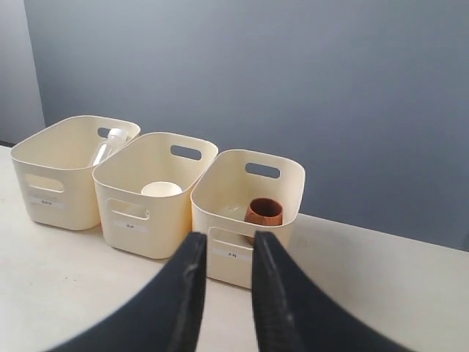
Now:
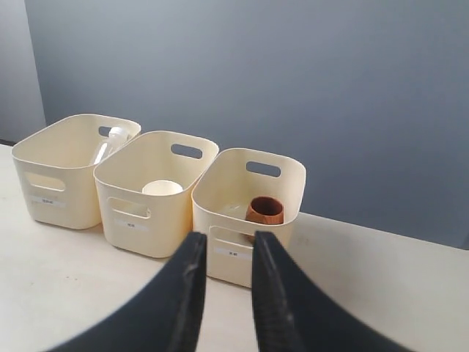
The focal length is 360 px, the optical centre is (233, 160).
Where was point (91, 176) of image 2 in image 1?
[90, 177]
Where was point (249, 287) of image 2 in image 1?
[249, 288]
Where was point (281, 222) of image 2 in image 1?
[280, 223]
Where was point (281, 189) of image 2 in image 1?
[281, 190]
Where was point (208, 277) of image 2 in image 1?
[208, 278]
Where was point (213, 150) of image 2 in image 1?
[212, 152]
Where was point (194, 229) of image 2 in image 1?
[194, 230]
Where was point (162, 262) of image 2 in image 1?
[161, 263]
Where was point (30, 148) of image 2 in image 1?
[29, 149]
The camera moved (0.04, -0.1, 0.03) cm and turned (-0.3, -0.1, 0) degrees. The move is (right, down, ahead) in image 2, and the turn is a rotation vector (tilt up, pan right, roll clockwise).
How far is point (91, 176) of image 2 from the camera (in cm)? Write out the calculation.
In image 1: (90, 177)
Lens distortion: small
Without the rotation = (90, 177) rotated by (0.3, 0.1, 0) degrees = (91, 175)
Disparity in y = 175 - 176 = -1 px, too small to triangulate
Estimated depth ≈ 64.7 cm
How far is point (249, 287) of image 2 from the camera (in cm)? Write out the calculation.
In image 1: (249, 288)
Lens distortion: small
Without the rotation = (249, 288) rotated by (0.3, 0.1, 0) degrees = (250, 286)
Disparity in x = 250 - 249 = 1 px, too small to triangulate
Estimated depth ≈ 61.1 cm
